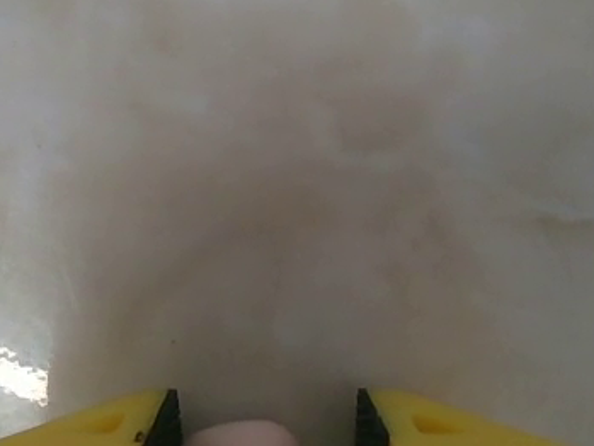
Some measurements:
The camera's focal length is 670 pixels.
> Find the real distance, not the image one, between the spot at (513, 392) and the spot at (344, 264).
0.030 m.
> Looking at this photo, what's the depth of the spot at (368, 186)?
0.089 m.
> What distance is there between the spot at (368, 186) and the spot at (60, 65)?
0.043 m.
